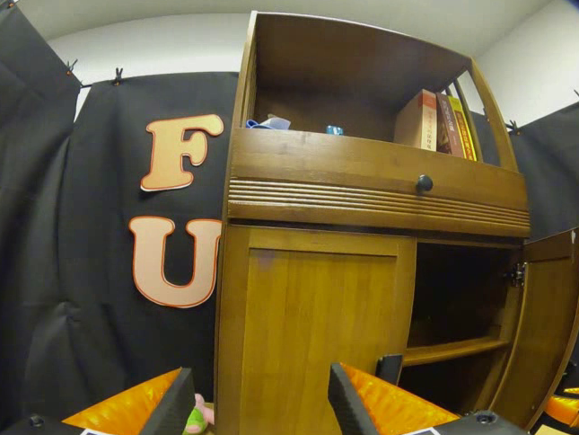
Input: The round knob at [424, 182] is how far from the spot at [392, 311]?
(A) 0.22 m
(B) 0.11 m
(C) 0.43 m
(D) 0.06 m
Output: (A)
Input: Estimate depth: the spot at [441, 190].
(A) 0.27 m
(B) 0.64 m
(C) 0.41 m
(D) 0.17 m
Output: (C)
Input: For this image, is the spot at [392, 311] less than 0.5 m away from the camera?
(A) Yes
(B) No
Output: (A)
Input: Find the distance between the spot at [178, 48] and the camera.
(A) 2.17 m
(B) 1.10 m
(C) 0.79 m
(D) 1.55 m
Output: (B)
